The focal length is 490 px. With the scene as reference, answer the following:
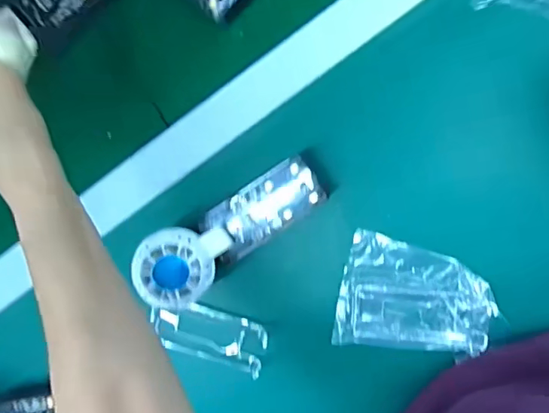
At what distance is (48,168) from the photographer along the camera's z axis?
33.3 cm

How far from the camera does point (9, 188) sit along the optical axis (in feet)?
1.059

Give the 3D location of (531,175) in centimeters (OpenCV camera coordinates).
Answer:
(23.5, -2.9, 41.9)

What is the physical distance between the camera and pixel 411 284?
0.401 m

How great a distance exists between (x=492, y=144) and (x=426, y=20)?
128 mm

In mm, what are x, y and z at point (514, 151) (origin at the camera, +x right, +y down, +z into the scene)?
(223, -51, 426)

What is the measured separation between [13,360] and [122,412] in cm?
29.0

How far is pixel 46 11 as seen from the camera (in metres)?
0.398

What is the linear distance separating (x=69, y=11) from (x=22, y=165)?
15.9 cm

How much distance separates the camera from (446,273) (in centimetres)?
39.2

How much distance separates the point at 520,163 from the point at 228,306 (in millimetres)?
305

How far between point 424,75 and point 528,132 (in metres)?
0.107

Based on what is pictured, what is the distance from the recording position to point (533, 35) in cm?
39.0

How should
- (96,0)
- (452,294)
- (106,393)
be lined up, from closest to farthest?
(106,393), (452,294), (96,0)

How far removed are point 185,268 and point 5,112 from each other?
0.528ft

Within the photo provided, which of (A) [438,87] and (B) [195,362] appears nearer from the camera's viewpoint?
(A) [438,87]

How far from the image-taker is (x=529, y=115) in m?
0.413

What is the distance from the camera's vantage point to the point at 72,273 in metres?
0.315

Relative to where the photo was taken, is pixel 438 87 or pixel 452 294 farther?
pixel 438 87

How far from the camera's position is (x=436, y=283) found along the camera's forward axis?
15.57 inches

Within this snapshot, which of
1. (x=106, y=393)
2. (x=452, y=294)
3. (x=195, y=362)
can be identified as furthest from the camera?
(x=195, y=362)

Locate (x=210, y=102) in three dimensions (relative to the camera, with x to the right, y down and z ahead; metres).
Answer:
(-0.052, -0.090, 0.437)
